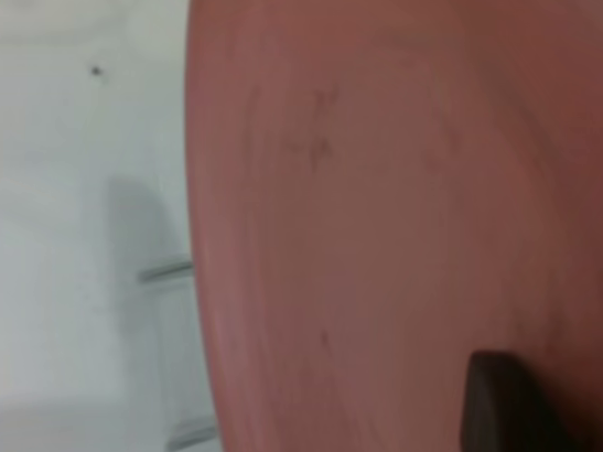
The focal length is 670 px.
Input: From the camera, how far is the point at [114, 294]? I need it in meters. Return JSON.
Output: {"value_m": 0.343}
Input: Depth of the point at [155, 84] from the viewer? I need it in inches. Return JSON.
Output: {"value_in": 14.9}
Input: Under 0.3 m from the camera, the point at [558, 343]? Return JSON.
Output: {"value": true}
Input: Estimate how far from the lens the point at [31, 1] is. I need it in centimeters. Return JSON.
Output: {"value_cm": 35.8}
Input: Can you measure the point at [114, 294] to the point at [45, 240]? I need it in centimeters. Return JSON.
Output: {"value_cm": 4.3}
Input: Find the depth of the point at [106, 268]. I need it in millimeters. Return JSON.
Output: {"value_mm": 344}
